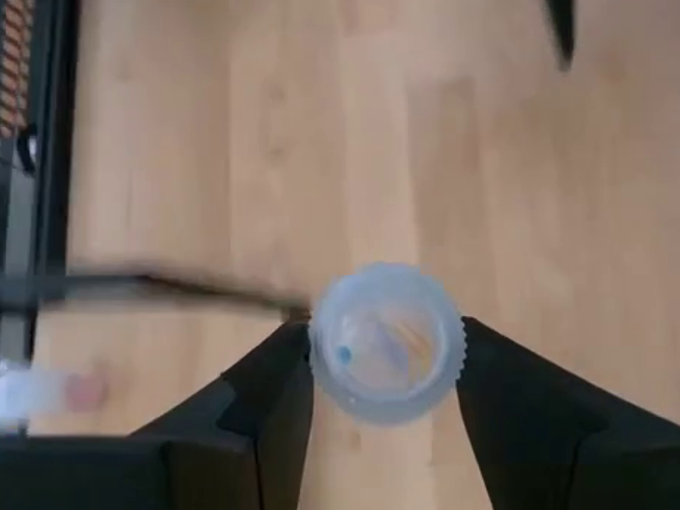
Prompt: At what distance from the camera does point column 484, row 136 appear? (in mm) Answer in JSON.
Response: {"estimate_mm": 324}

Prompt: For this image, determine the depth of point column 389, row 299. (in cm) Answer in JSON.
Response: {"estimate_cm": 9.7}

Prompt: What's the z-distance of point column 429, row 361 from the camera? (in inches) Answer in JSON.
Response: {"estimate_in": 3.6}

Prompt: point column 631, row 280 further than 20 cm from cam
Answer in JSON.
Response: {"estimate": true}

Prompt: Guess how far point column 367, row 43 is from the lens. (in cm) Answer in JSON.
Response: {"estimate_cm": 36.2}

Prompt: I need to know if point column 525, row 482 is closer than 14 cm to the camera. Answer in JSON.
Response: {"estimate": true}

